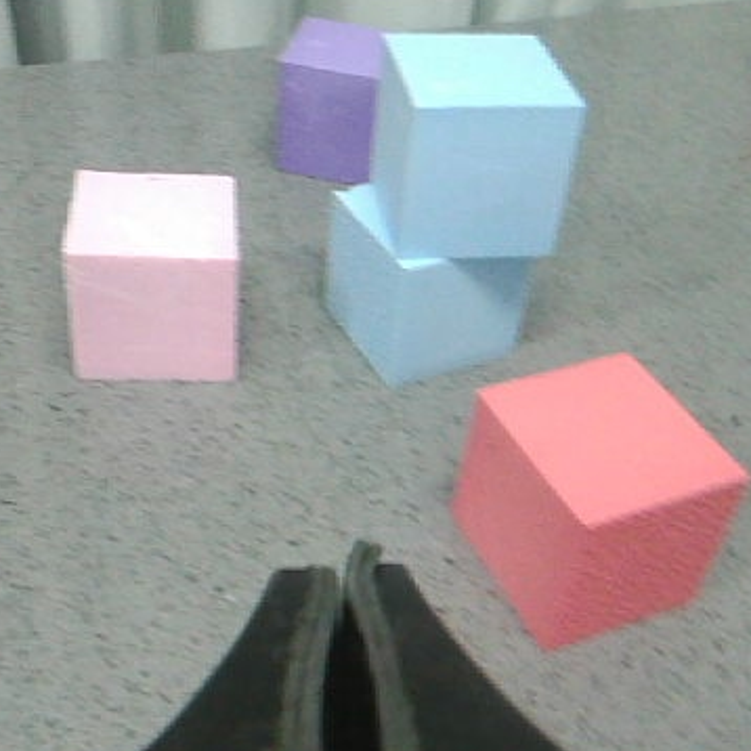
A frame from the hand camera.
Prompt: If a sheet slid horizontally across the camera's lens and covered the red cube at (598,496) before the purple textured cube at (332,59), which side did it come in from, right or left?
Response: Right

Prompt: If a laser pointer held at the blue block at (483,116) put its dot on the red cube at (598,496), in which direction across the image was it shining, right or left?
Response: Right

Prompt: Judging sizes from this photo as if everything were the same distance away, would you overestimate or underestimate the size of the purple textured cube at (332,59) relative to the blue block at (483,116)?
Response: Underestimate

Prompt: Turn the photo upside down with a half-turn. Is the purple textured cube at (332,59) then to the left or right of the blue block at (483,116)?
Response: Right

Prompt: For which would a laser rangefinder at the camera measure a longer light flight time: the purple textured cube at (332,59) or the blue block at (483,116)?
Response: The purple textured cube

